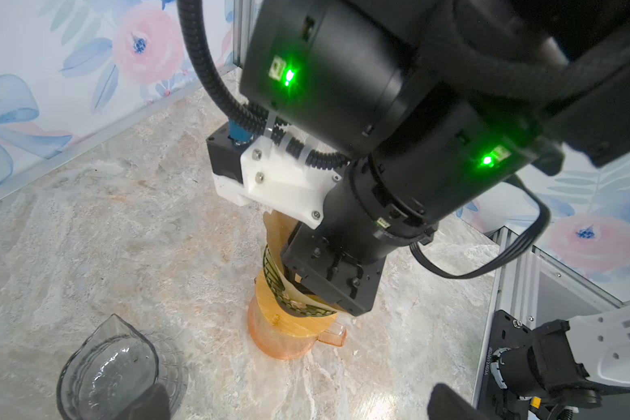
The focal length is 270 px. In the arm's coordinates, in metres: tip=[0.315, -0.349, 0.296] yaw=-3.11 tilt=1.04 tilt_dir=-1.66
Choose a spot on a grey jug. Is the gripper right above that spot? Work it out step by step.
Grey jug: pixel (108, 371)
Spot straight below the gripper: (249, 417)
Offset right in the picture ≈ -0.167 m
Offset up in the picture ≈ 0.043 m
Picture right, in the arm's axes = (cos(yaw), sin(yaw)) = (cos(-3.11), sin(-3.11)) = (-1.000, -0.032)
Picture up, in the arm's axes = (-sin(yaw), cos(yaw)) = (0.032, -1.000)
Move = offset right × picture right + offset up × picture up = -0.167 × (-1.000, -0.032) + 0.043 × (0.032, -1.000) = (0.168, -0.038) m
Target = tip + move = (0.315, -0.349) + (0.168, -0.038) = (0.483, -0.387) m
Distance to move = √(0.168² + (-0.038)²) = 0.172 m
Lined up (within 0.02 m)? 0.172 ≥ 0.02, so no
